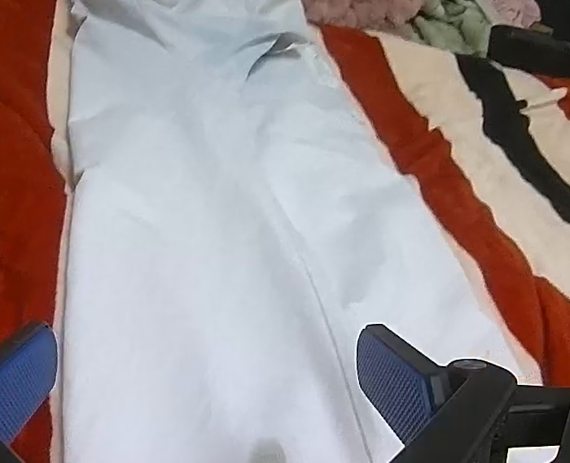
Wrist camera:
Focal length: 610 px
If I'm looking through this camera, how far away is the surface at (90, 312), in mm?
276 mm
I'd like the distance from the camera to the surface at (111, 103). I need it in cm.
45.8 cm
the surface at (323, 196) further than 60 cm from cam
No
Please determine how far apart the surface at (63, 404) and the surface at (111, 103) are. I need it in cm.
28.5 cm
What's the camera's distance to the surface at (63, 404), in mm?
237 mm
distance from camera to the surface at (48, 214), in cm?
33.5 cm
